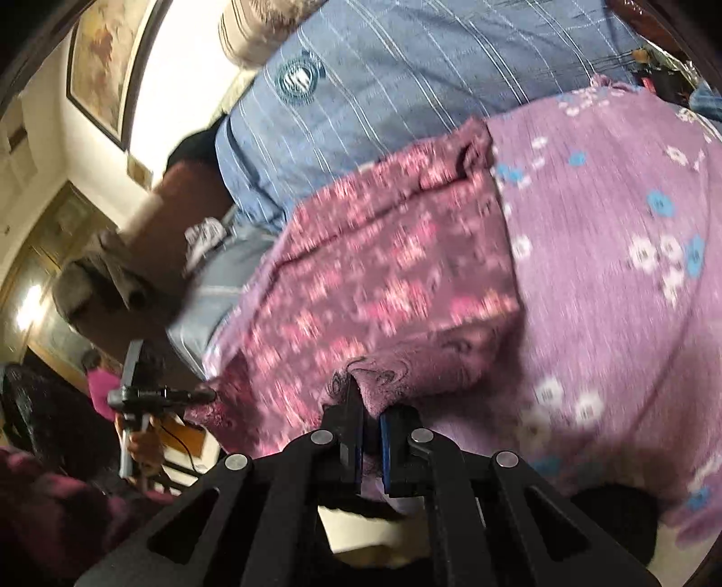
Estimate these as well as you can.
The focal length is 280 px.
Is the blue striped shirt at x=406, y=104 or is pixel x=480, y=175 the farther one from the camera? blue striped shirt at x=406, y=104
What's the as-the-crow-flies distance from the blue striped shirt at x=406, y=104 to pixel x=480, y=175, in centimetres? 31.8
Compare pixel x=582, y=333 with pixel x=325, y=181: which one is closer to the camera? pixel x=582, y=333
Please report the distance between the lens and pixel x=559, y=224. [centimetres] 17.2
